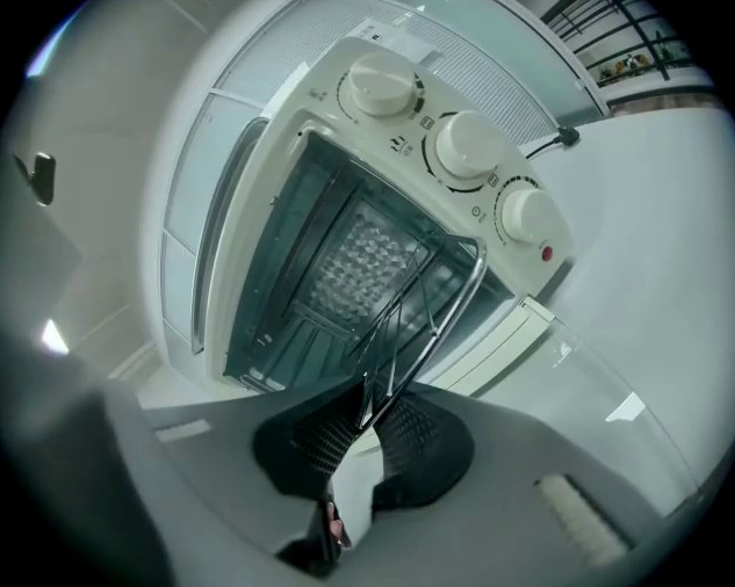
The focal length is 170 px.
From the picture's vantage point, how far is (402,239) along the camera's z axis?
33.5 cm

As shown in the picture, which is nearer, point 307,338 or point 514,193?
point 514,193

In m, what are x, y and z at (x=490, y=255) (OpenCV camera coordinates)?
(0.088, -0.027, 0.109)

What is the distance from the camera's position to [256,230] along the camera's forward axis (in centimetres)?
11.7

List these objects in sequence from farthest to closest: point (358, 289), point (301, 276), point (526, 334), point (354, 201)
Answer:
point (358, 289), point (301, 276), point (354, 201), point (526, 334)

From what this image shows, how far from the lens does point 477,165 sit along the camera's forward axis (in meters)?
0.071

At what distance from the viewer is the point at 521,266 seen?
107mm

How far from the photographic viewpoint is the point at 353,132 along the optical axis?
3.21 inches

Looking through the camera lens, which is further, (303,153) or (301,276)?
(301,276)

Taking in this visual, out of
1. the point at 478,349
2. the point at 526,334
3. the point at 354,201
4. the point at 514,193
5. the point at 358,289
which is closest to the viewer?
the point at 514,193

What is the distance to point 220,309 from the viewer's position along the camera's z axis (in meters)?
0.143

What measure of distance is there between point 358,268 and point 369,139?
0.292 m

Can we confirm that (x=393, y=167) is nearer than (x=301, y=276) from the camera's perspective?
Yes

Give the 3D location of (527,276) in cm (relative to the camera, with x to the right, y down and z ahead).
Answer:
(12.8, -1.3, 11.0)

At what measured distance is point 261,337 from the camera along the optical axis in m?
0.295

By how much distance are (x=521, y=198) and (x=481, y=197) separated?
0.083 feet

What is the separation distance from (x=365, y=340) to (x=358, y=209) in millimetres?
278

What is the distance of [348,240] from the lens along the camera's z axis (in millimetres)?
346

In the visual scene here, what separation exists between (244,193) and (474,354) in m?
0.229

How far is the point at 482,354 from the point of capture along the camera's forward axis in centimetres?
13.6

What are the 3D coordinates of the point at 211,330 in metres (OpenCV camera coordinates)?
(-0.171, 0.041, 0.155)

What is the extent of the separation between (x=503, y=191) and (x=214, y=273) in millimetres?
230

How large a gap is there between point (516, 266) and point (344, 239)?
29.9 centimetres
